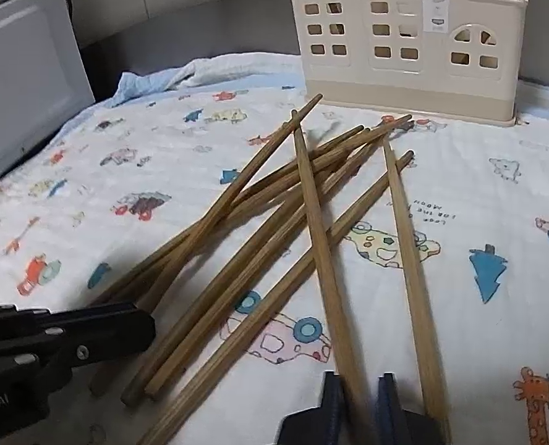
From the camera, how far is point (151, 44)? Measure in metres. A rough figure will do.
Depth: 0.52 m.
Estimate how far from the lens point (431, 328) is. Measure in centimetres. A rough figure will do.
13 cm from the camera.
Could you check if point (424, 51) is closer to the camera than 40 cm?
Yes.
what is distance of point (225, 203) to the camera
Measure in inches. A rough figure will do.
Somewhere near 8 in.
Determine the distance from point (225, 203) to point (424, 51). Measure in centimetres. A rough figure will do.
Approximately 19 cm.
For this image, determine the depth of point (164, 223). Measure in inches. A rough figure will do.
Its depth is about 9 in.
